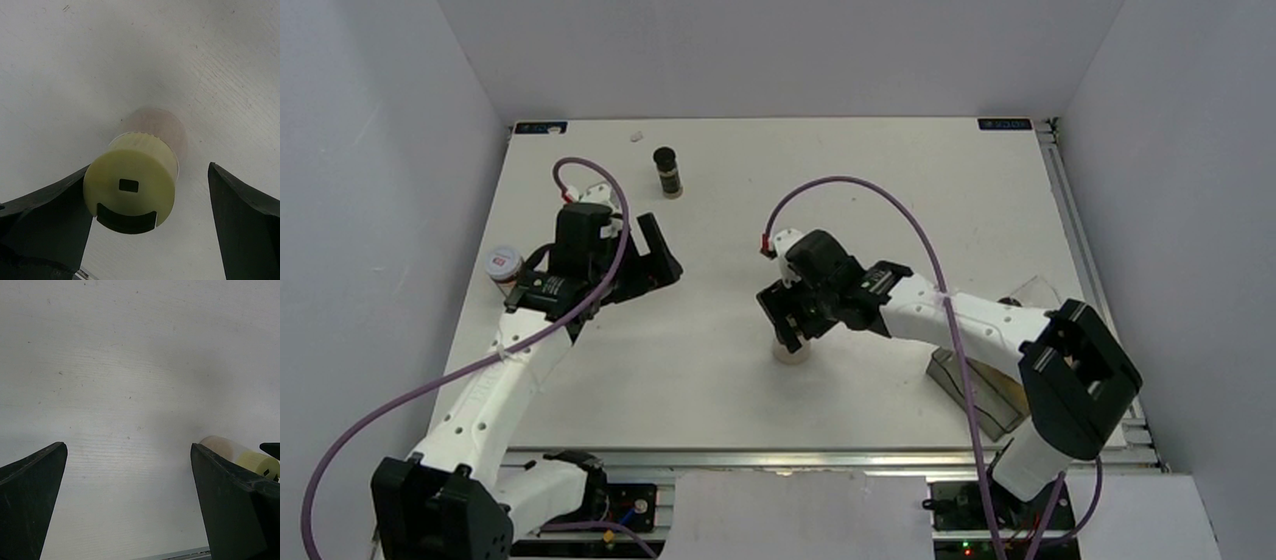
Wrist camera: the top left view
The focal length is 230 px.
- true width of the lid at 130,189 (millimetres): 53
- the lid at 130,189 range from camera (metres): 0.11
